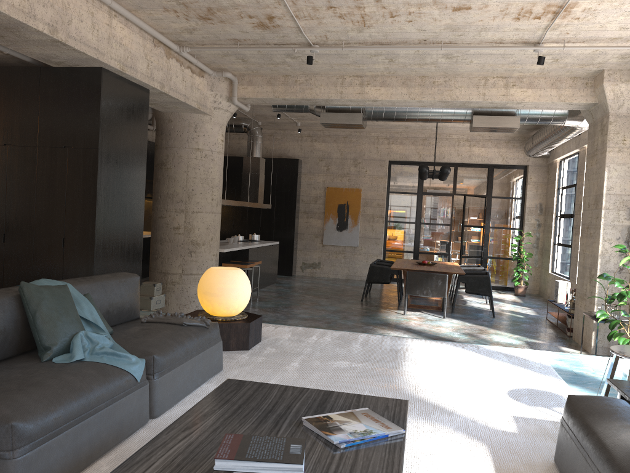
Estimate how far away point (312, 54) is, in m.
6.552
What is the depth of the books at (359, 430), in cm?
217.2
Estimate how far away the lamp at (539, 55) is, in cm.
609.0
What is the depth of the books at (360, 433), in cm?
217.2
